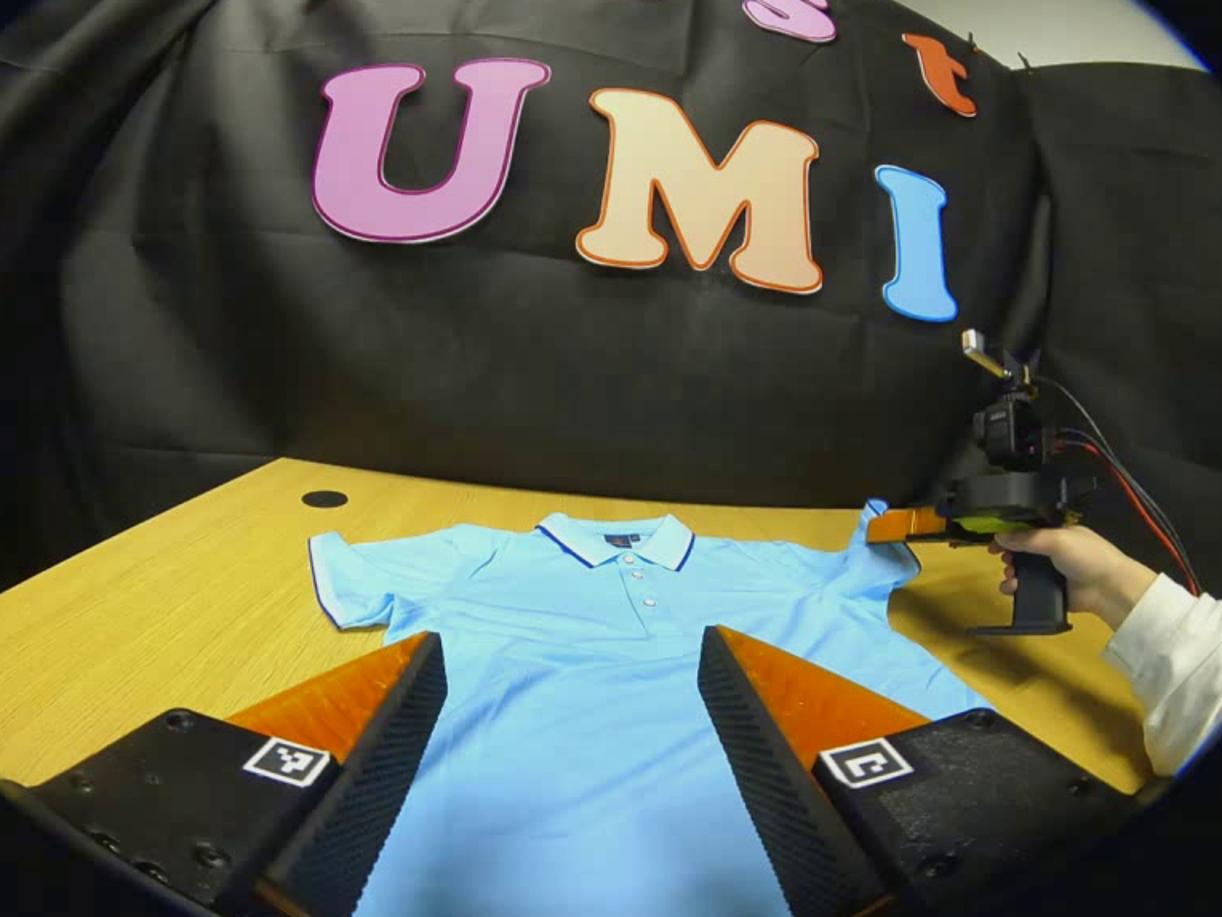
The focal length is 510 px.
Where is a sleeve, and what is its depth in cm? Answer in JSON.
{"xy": [378, 575], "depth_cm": 35.4}
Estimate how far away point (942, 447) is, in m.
0.671
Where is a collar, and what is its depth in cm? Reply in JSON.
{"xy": [576, 535], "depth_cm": 49.6}
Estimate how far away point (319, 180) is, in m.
0.568
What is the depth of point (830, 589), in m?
0.387
